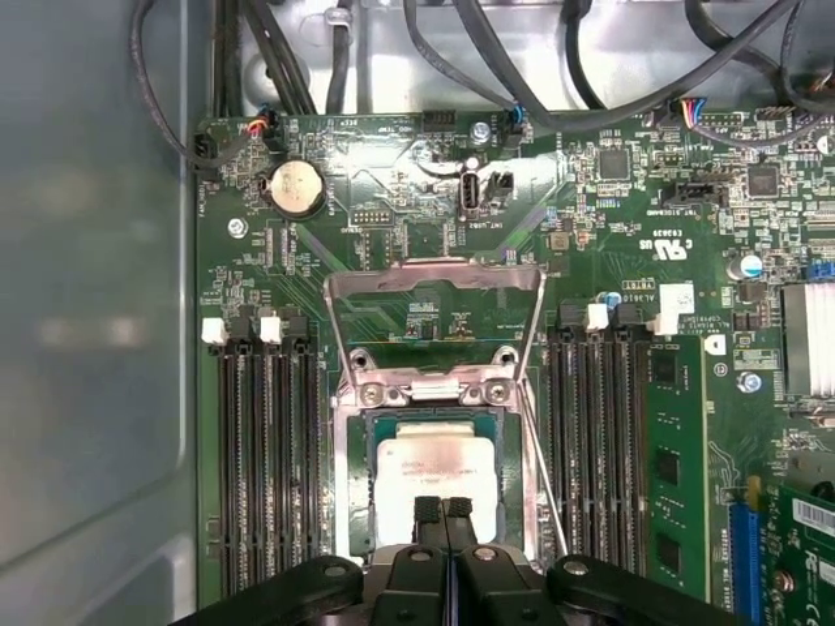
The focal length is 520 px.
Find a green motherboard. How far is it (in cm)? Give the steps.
Location: (619, 264)
Endpoints: (199, 357), (801, 372)
Size in pixels = sqrt((801 - 199)^2 + (372 - 357)^2) = 602 px
True size ≈ 22.6 cm
Distance = focal length * true size / size in pixels = 520 * 22.6 / 602 = 19.5 cm
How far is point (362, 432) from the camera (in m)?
0.194
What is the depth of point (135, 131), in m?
0.161
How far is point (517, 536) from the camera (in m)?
0.192
